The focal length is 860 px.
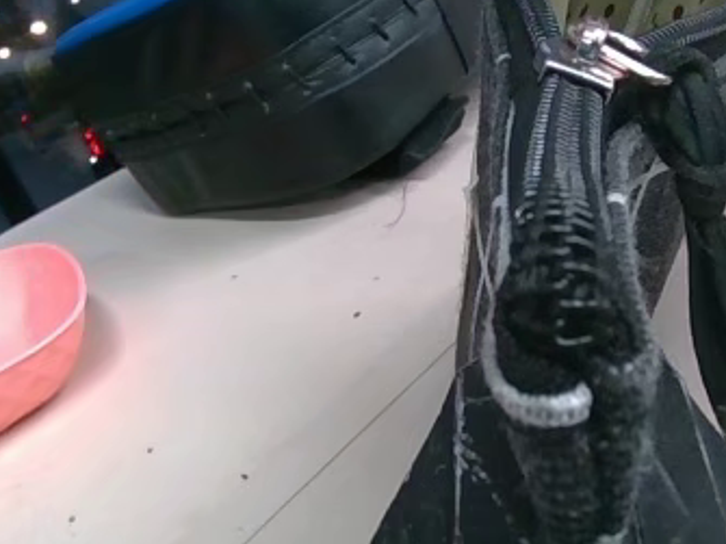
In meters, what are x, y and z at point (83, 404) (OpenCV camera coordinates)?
(-0.105, 0.051, 0.339)

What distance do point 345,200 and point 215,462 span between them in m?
0.20

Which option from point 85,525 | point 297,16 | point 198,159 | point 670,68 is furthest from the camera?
point 198,159

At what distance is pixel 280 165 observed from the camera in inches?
16.50

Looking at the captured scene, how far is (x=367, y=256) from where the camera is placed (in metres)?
0.37

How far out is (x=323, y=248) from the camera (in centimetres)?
39.4

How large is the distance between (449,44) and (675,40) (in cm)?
33.3

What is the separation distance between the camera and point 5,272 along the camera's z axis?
1.372 ft

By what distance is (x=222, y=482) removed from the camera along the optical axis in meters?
0.26

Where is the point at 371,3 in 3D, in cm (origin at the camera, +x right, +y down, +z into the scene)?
(0.5, -12.1, 39.8)

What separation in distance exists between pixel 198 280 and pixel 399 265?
4.31 inches

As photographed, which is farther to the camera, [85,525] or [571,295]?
[85,525]

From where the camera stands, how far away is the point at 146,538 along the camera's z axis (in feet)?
0.81

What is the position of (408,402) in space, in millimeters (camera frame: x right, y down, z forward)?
(14, 40, 261)

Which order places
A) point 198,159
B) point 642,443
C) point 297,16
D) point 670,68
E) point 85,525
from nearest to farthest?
point 642,443 < point 670,68 < point 85,525 < point 297,16 < point 198,159

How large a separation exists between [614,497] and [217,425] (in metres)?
0.24

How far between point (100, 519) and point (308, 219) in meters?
0.20

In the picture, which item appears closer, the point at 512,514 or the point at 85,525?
the point at 512,514

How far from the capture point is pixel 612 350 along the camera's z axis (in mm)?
57

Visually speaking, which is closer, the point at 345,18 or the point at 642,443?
the point at 642,443

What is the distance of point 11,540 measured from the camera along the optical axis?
0.27 m

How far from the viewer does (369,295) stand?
336 millimetres

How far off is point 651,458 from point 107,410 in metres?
0.29
